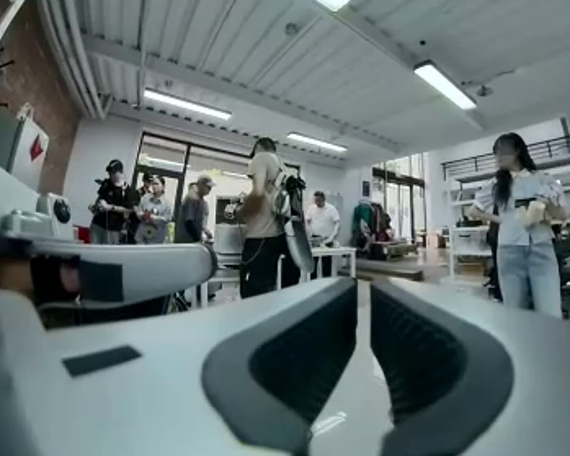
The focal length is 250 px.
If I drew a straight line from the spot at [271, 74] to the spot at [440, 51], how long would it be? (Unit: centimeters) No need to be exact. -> 211 cm
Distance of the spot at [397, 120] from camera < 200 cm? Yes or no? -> no
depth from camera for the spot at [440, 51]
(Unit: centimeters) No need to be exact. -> 178 cm
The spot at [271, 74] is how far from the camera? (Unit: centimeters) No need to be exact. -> 282 cm
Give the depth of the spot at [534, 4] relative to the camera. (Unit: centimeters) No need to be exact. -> 78 cm
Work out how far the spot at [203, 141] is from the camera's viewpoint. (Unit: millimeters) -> 5131 mm
